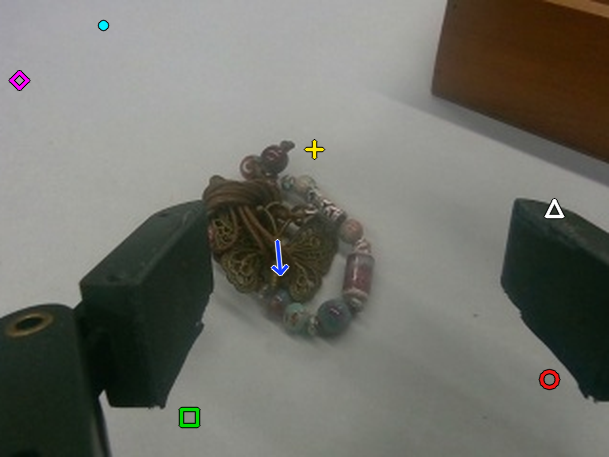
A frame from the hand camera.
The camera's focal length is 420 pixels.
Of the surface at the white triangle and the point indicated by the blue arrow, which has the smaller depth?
The surface at the white triangle.

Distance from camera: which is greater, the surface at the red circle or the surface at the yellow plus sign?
The surface at the yellow plus sign.

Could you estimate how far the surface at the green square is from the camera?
About 4.5 inches.

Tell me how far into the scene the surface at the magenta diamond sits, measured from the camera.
About 8.2 inches.

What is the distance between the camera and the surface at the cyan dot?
About 9.2 inches.

